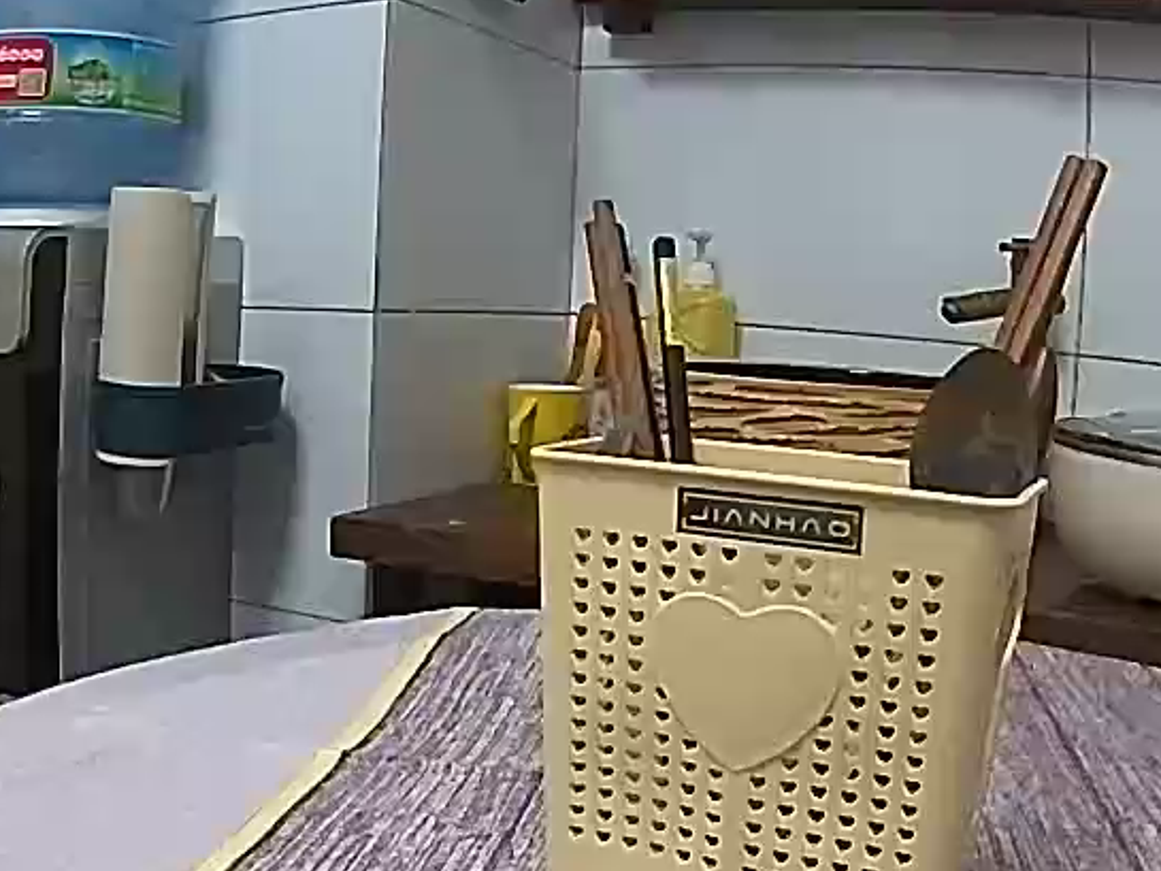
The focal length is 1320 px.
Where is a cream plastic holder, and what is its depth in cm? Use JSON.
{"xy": [772, 635], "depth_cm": 35.3}
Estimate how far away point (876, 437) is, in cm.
97.6
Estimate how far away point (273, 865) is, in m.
0.450
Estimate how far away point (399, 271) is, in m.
1.220
